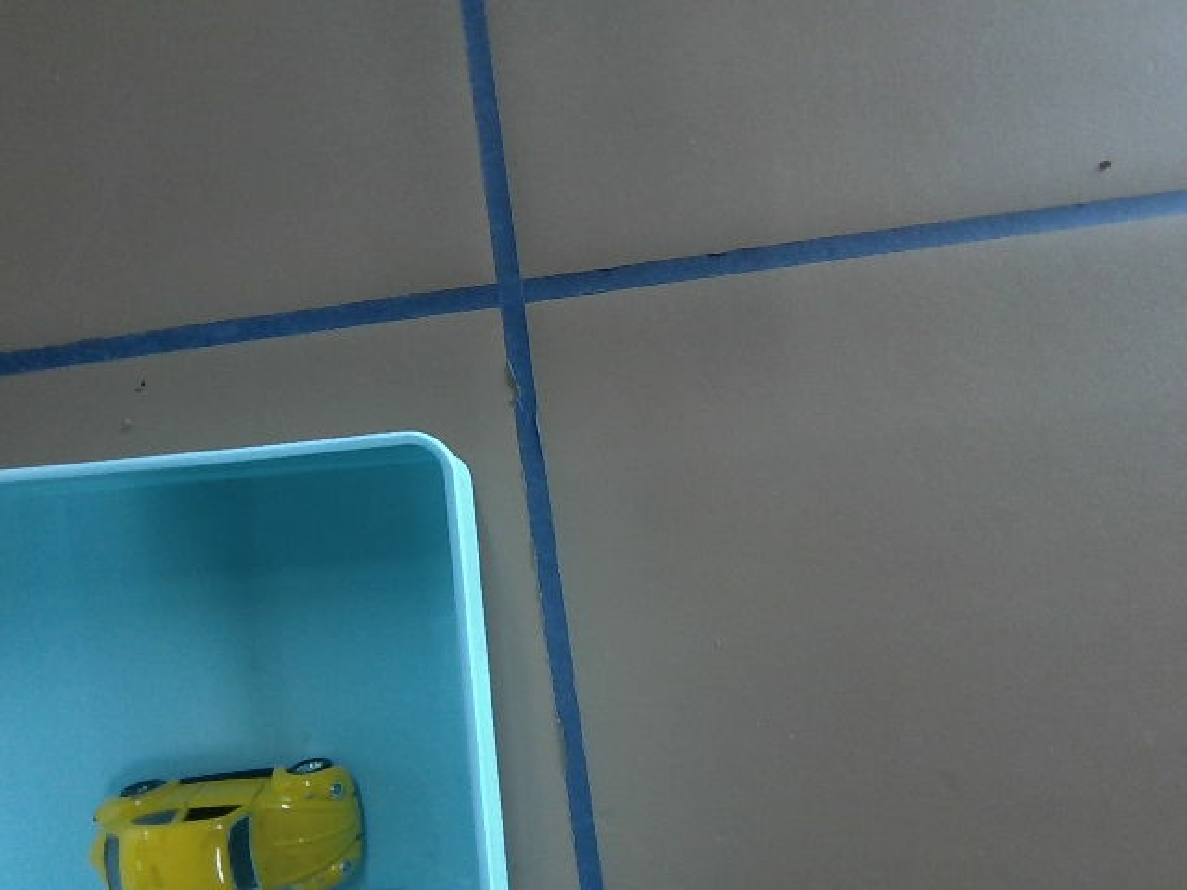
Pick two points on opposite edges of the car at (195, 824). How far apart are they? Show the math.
Real size ≈ 10.4 cm
Opposite edges: (97, 824), (362, 824)
Size in the image = 362 - 97 = 265 px
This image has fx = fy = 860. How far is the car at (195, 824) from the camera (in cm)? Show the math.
Depth = focal length × real size / size in the image = 860 × 10.4 / 265 = 33.8 cm
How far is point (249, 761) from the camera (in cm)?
36.6
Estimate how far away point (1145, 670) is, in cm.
37.3
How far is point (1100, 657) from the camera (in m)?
0.37
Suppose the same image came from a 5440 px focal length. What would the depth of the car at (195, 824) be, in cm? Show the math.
Depth = focal length × real size / size in the image = 5440 × 10.4 / 265 = 213.5 cm
